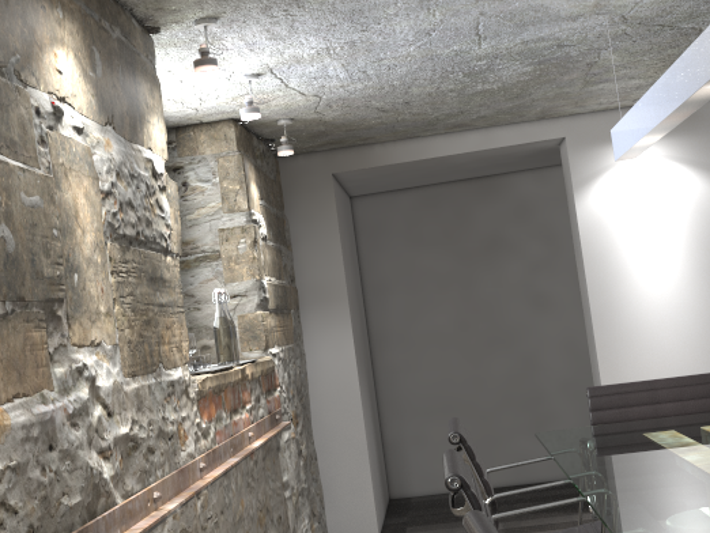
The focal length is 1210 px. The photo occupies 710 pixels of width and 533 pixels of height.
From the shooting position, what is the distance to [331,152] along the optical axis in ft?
22.0

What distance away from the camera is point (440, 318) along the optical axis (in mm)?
7981

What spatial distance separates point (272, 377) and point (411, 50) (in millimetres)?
1607

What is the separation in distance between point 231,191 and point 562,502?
2696 mm

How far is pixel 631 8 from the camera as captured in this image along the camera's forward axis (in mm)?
4284

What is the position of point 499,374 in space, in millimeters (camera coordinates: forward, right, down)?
(7944, 944, 705)

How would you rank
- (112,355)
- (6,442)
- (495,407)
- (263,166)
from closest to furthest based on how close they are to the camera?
(6,442)
(112,355)
(263,166)
(495,407)

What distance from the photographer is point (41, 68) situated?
2536mm

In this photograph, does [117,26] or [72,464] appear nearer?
[72,464]

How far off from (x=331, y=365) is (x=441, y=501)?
4.97ft

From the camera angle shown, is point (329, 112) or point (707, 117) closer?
point (329, 112)

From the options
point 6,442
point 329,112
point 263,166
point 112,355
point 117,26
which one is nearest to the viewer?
point 6,442

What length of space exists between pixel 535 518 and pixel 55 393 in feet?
15.4

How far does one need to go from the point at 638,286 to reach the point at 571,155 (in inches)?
31.1

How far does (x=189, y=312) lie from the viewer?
5.33 metres

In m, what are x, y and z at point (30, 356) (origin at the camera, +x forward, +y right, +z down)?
(2.24, -0.61, 0.17)

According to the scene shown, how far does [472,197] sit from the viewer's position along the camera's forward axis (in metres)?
8.00

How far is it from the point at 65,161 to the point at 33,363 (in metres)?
0.56

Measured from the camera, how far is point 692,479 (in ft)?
9.46

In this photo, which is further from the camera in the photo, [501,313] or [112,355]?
[501,313]

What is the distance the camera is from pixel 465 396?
313 inches

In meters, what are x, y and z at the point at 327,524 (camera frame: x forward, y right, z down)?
(6.62, -0.15, 1.41)

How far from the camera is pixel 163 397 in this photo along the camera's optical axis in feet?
10.6
